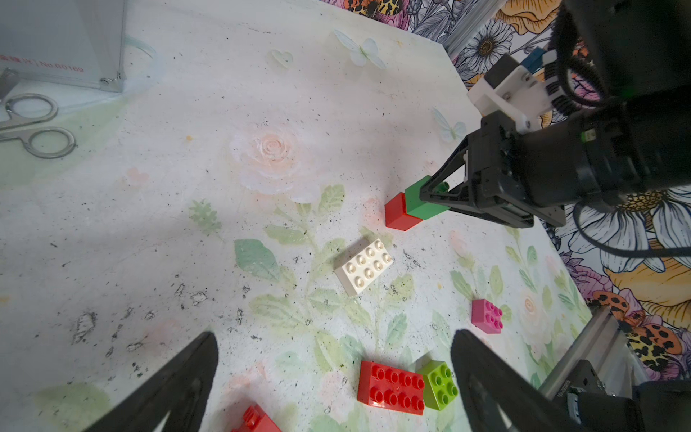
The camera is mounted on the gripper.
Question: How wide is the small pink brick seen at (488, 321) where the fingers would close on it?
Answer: Roughly 39 mm.

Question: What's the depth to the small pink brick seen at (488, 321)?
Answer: About 320 mm from the camera.

